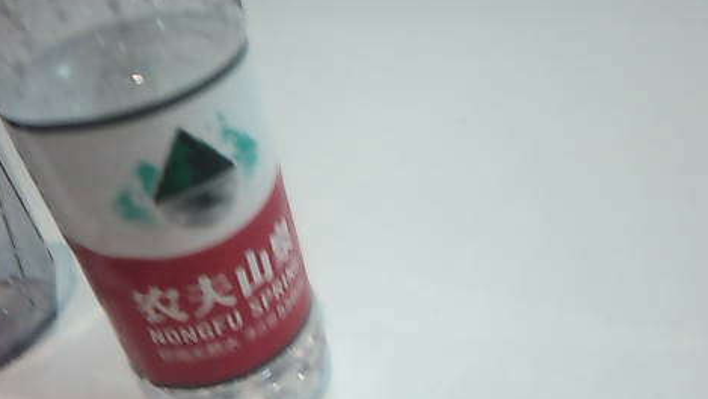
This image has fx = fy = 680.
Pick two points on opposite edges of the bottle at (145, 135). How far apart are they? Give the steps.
True size ≈ 5.6 cm
Edge pixels: (32, 174), (257, 97)
Size in pixels = sqrt((257 - 32)^2 + (174 - 97)^2) = 238 px
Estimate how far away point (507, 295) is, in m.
0.259
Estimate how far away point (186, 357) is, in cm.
19.0
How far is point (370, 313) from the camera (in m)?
0.264
